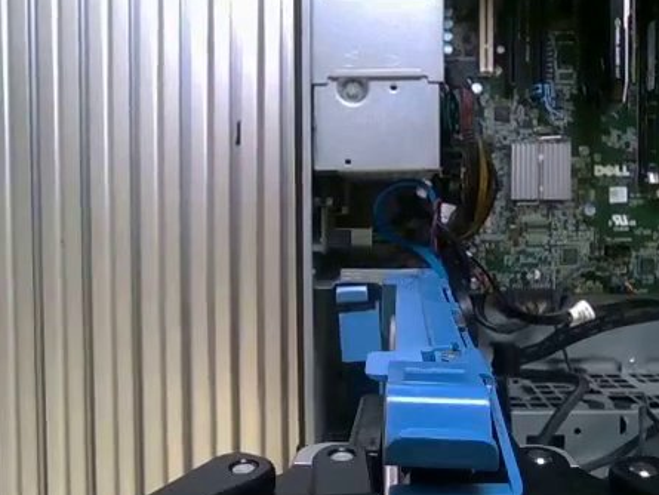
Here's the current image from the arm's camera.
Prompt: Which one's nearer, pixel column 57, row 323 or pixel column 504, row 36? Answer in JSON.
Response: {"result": "pixel column 504, row 36"}

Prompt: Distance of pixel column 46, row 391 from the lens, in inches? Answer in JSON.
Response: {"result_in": 19.0}

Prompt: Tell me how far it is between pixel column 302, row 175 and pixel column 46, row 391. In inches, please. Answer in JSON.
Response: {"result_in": 12.7}

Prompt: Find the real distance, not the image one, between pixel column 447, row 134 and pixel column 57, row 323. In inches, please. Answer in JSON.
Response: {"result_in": 13.2}

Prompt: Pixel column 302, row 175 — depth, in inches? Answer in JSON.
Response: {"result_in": 11.4}

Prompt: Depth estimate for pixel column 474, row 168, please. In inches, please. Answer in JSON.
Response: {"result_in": 13.9}

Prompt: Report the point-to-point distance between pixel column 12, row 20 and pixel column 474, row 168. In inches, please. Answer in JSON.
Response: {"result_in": 14.9}

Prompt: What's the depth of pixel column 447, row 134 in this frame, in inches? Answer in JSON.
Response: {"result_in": 16.2}

